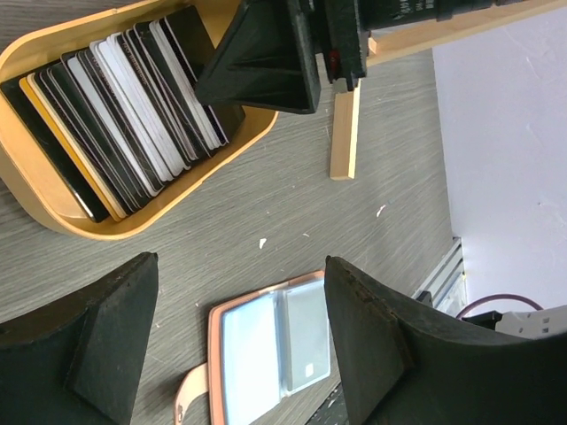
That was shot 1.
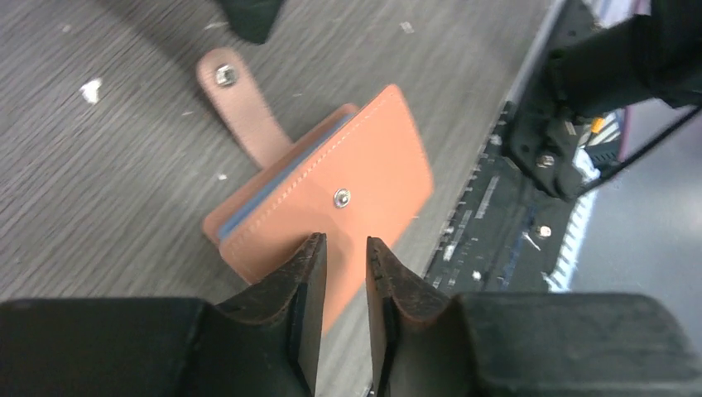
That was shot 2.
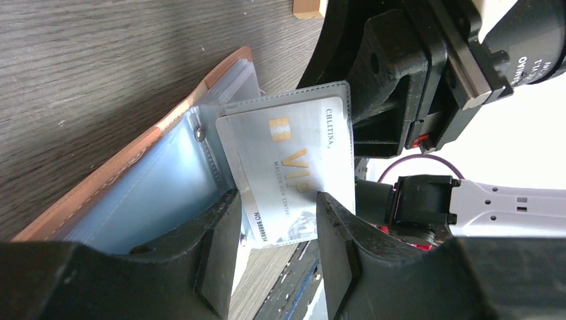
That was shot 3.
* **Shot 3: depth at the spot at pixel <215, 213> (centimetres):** 10.7
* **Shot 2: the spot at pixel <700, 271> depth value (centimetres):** 40.0
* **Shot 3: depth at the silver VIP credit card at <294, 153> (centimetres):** 13.2
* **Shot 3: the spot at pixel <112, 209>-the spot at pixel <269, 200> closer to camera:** spot at pixel <112, 209>
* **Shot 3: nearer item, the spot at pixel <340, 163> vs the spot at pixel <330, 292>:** spot at pixel <330, 292>
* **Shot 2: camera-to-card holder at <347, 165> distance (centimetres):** 16.1
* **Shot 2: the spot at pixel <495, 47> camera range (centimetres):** 28.0
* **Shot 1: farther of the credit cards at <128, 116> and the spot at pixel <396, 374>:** credit cards at <128, 116>
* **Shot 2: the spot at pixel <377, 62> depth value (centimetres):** 22.3
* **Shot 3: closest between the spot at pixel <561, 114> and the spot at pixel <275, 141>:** spot at pixel <275, 141>
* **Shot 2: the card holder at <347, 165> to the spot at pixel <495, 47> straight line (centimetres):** 19.7
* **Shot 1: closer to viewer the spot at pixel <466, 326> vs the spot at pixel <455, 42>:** spot at pixel <466, 326>
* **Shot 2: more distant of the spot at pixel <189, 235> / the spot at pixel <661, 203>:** spot at pixel <661, 203>
